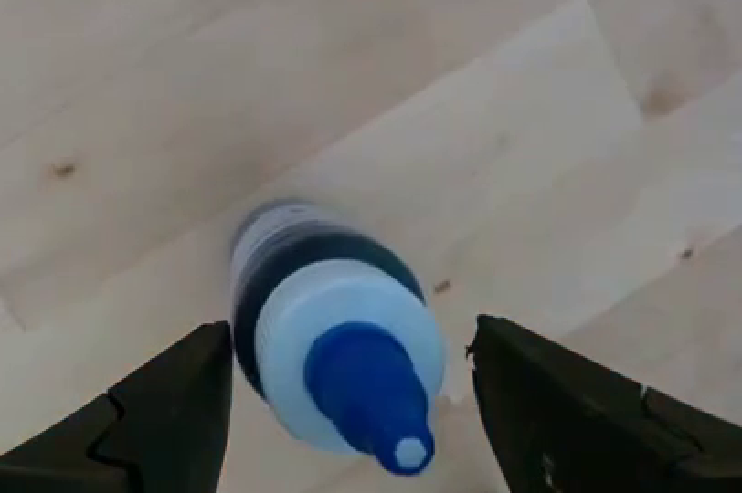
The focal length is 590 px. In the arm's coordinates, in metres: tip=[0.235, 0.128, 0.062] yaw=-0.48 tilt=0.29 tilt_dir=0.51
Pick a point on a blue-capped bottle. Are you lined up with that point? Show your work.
Blue-capped bottle: pixel (335, 344)
Going straight down, the gripper lands at: (348, 333)
Error right in the image: about -0.008 m
Error up in the image: about 0.005 m
Image right, in the arm's axes = (cos(yaw), sin(yaw)) = (cos(-0.48), sin(-0.48)) = (0.887, -0.462)
Image up, in the arm's axes = (-sin(yaw), cos(yaw)) = (0.462, 0.887)
Move = error right * image right + error up * image up = -0.008 * (0.887, -0.462) + 0.005 * (0.462, 0.887) = (-0.005, 0.008) m
New position = tip + move = (0.235, 0.128) + (-0.005, 0.008) = (0.230, 0.136) m
Distance to move = sqrt((-0.005)^2 + 0.008^2) = 0.009 m
Lined up (within 0.02 m)? 0.009 < 0.02, so yes
